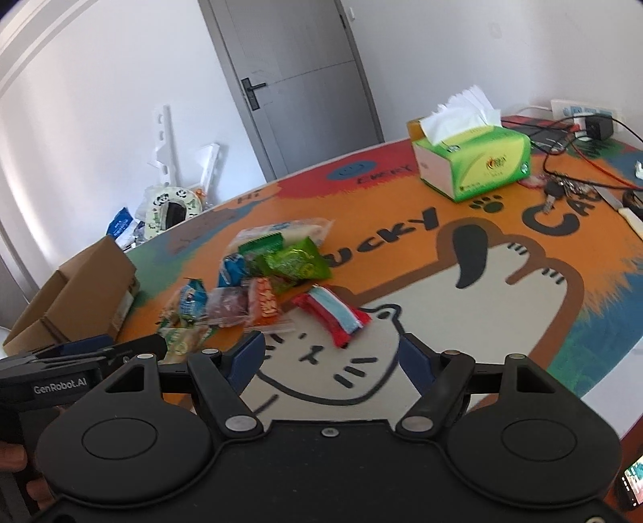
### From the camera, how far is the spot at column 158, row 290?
about 38.8 cm

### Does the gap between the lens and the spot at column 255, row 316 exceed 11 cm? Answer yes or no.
yes

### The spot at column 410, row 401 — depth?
about 16.1 cm

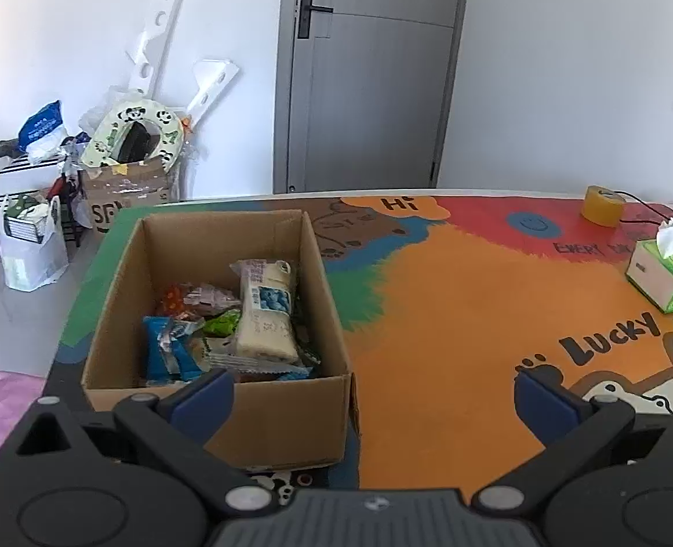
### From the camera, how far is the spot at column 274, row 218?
about 38.4 cm

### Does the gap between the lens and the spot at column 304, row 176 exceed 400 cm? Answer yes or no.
no

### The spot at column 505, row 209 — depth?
about 68.3 cm

